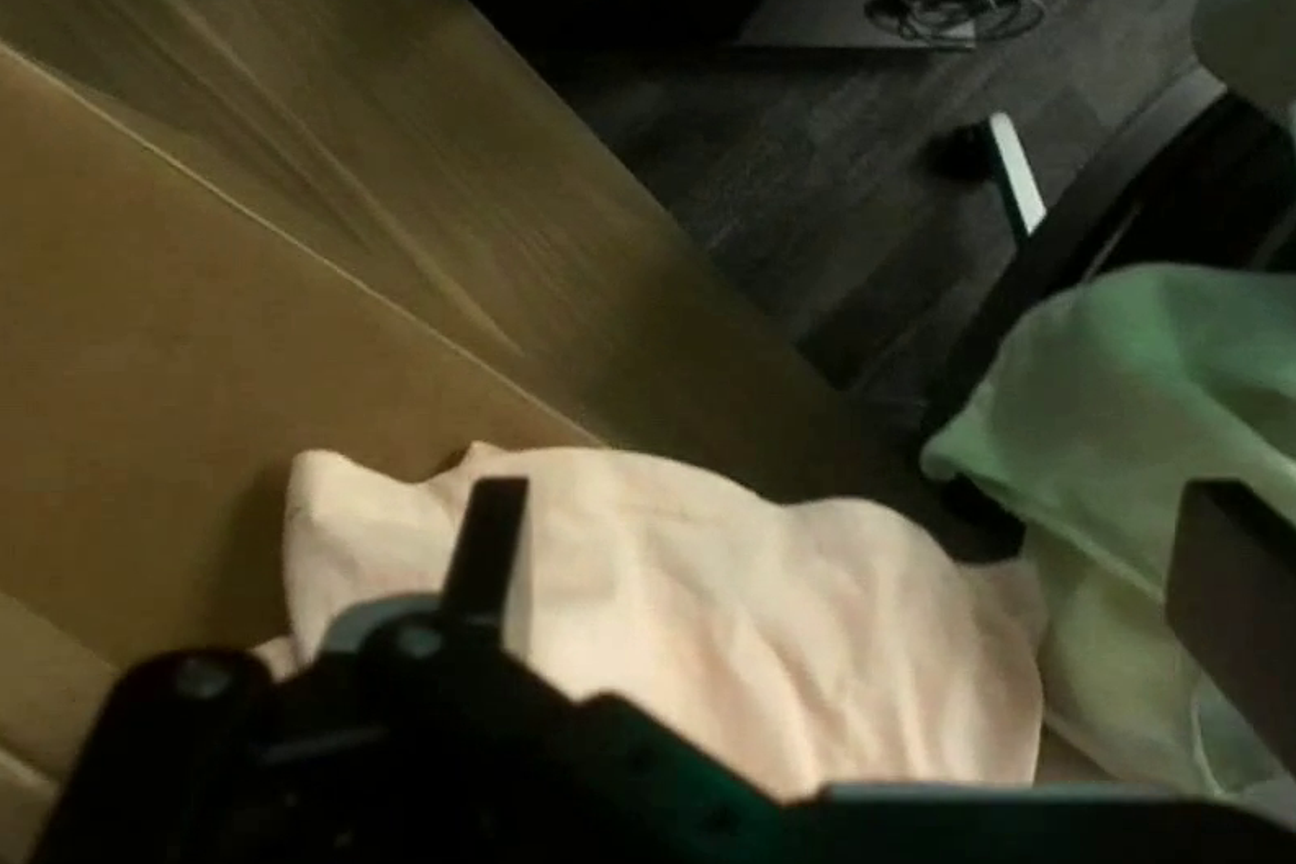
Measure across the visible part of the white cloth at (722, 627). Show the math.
Actual span ≈ 24.1 cm
Endpoints: (285, 535), (1039, 694)
Span in pixels = √((1039 - 285)² + (694 - 535)²) = 771 px
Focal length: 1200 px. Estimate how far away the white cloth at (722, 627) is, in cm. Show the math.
Distance = focal length · actual span / span in pixels = 1200 · 24.1 / 771 = 37.5 cm
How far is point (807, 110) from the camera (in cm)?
137.5
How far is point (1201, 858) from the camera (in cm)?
8.9
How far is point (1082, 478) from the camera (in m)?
0.407
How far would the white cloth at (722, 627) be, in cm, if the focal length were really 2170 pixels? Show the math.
Distance = focal length · actual span / span in pixels = 2170 · 24.1 / 771 = 67.8 cm
